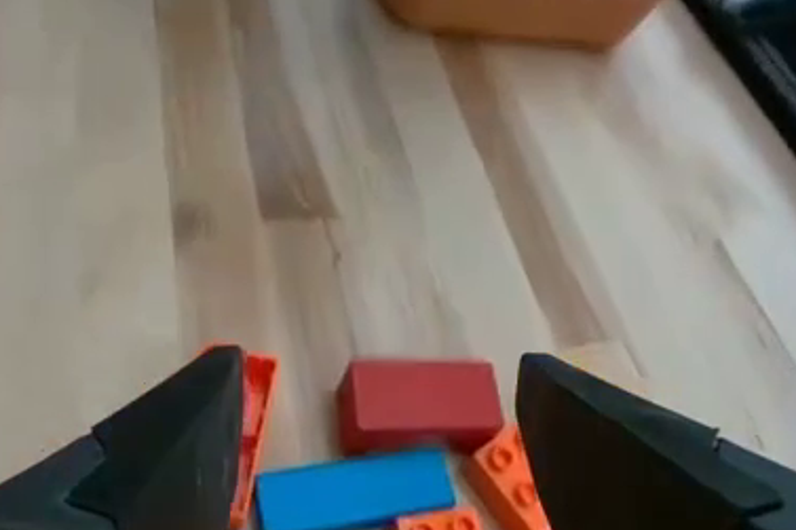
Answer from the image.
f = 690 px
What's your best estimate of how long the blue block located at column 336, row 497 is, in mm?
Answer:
~75 mm
